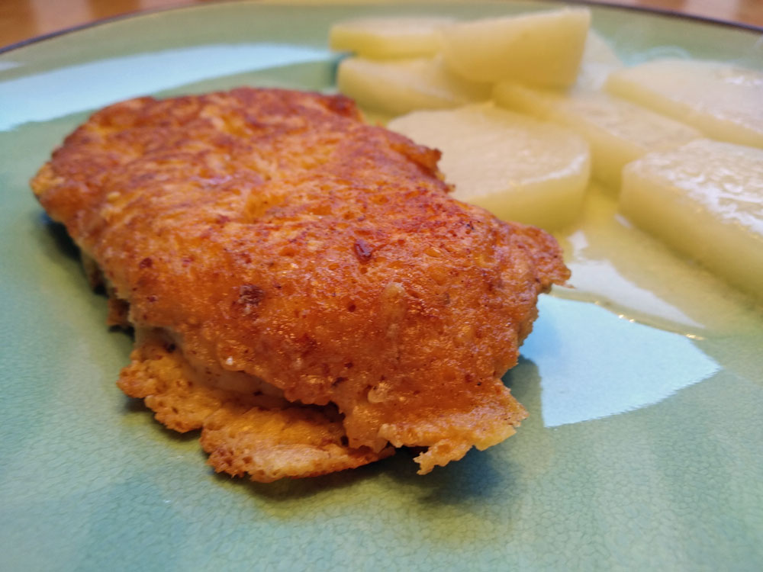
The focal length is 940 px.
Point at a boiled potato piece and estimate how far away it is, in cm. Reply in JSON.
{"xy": [601, 124], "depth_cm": 26.1}
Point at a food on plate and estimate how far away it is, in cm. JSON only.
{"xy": [299, 279], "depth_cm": 17.4}
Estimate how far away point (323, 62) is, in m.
0.319
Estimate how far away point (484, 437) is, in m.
0.163
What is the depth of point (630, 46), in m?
0.323
